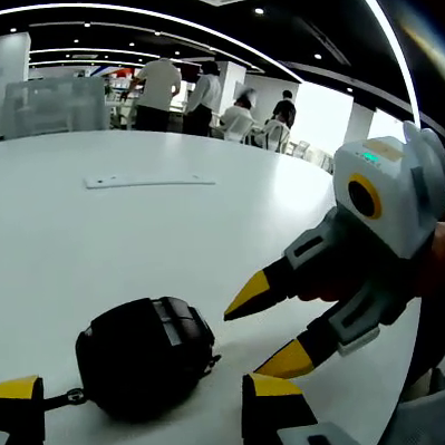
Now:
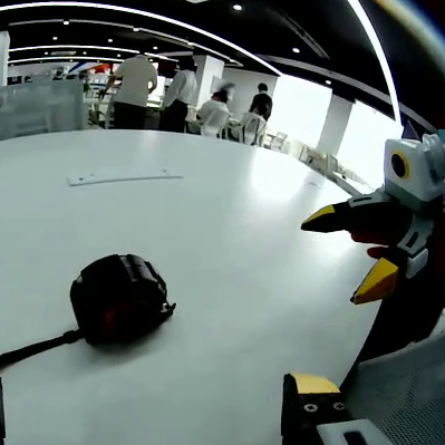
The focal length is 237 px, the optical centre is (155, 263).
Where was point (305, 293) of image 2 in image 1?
hidden
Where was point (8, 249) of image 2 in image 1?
[6, 266]
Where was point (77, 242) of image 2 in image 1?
[91, 261]
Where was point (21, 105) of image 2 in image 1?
[41, 105]
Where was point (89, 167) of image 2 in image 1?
[110, 170]
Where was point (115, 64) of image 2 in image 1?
[137, 68]
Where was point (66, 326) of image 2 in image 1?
[70, 381]
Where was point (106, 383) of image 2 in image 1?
out of view
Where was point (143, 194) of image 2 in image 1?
[172, 203]
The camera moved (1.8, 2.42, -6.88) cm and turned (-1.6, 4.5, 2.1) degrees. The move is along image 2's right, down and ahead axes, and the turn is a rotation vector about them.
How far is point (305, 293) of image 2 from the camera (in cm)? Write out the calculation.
Match in image 1: hidden, so can't triangulate
Depth ≈ 31.9 cm
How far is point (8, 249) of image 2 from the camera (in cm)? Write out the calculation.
Match in image 1: (6, 266)
Lens distortion: too large to triangulate
Depth ≈ 29.8 cm
